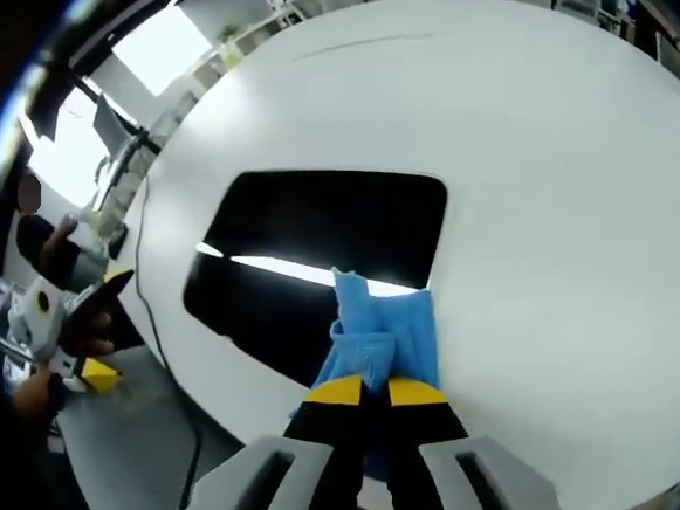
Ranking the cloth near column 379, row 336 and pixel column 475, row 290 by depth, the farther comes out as pixel column 475, row 290.
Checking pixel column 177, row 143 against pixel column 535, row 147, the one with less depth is pixel column 535, row 147.
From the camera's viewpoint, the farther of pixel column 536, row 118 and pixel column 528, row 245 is pixel column 536, row 118.
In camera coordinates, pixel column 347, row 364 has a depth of 10 centimeters.
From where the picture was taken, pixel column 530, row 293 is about 11 centimeters away.
